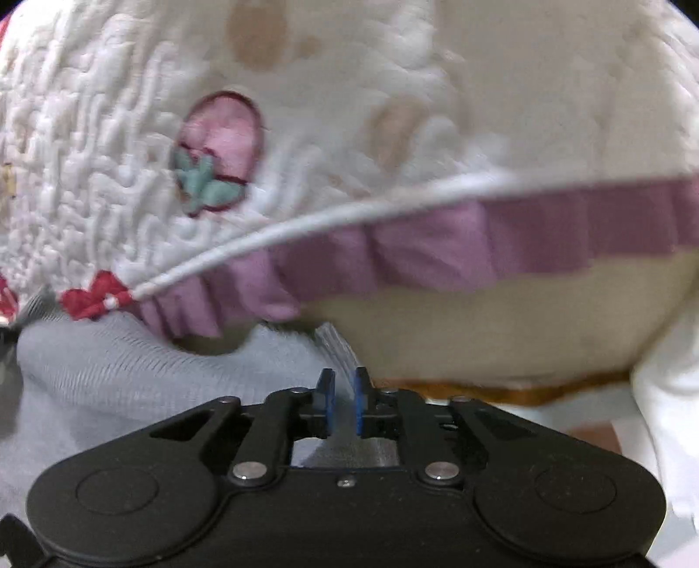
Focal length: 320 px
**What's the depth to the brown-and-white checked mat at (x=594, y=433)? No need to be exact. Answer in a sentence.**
Seen from the camera, the brown-and-white checked mat at (x=594, y=433) lies at a depth of 0.17 m.

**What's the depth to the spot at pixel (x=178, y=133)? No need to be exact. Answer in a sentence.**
Seen from the camera, the spot at pixel (x=178, y=133) lies at a depth of 0.17 m.

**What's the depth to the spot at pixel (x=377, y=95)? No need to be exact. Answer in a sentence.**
Seen from the camera, the spot at pixel (x=377, y=95) lies at a depth of 0.15 m.

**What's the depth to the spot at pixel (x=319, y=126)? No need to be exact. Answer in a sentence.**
Seen from the camera, the spot at pixel (x=319, y=126) lies at a depth of 0.16 m.

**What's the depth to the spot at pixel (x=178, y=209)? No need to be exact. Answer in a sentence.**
Seen from the camera, the spot at pixel (x=178, y=209) lies at a depth of 0.20 m.

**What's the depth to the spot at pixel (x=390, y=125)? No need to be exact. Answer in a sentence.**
Seen from the camera, the spot at pixel (x=390, y=125) lies at a depth of 0.15 m.

